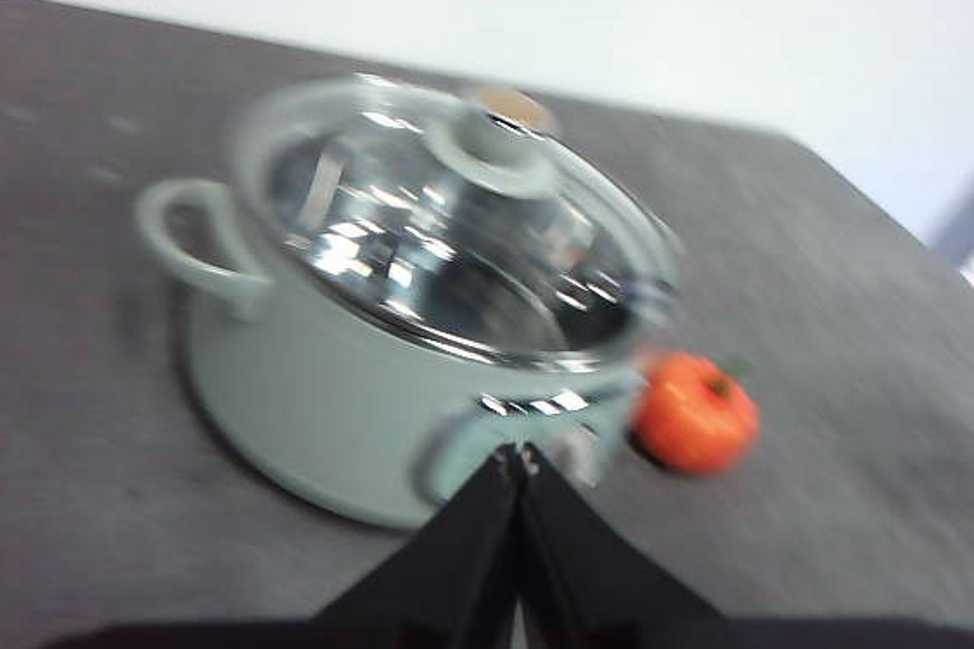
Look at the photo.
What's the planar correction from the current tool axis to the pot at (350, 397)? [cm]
Left: 7.2 centimetres / down: 8.2 centimetres

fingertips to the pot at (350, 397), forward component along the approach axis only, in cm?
18.9 centimetres

